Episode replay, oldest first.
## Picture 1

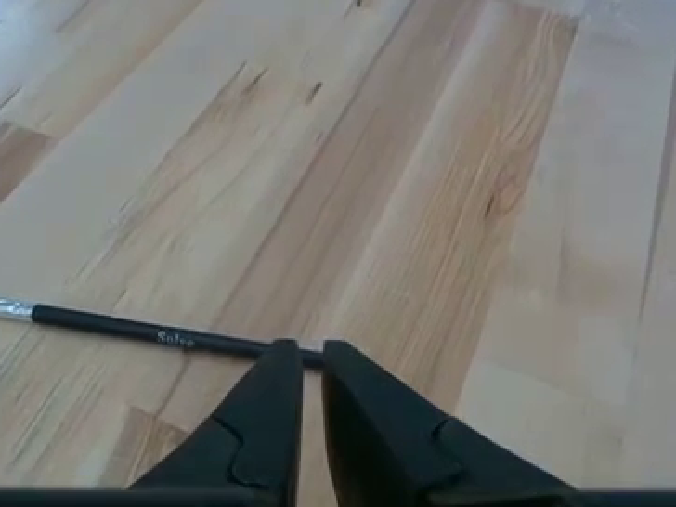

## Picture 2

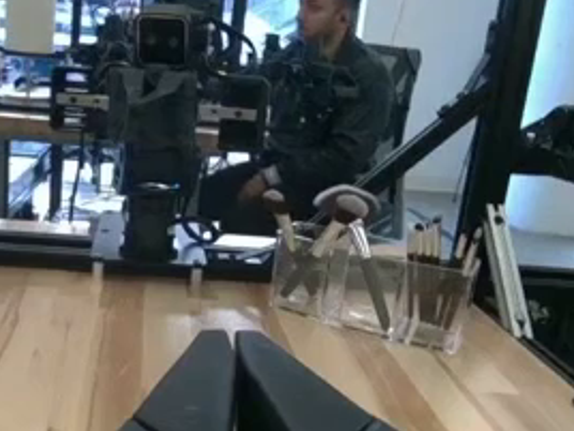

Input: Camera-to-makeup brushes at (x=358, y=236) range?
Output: Roughly 692 millimeters.
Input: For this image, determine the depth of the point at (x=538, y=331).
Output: That's 849 millimeters.
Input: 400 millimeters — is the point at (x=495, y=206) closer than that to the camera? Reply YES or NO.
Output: NO
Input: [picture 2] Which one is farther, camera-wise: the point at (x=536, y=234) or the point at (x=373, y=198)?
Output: It would be the point at (x=536, y=234).
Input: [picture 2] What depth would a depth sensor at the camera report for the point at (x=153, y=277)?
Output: The point at (x=153, y=277) sits about 762 millimeters away.
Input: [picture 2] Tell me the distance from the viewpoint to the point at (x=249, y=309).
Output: 705 millimeters from the camera.
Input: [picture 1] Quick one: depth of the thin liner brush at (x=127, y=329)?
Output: Roughly 180 millimeters.
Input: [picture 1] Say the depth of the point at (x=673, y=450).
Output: Around 175 millimeters.
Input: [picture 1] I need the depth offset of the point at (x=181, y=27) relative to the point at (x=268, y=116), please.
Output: 39 millimeters farther.
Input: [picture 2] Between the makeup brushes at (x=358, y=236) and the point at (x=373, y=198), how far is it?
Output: Straight line: 51 millimeters.
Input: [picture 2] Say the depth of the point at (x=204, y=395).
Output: 79 millimeters from the camera.
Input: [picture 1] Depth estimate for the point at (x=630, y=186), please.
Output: It's about 239 millimeters away.
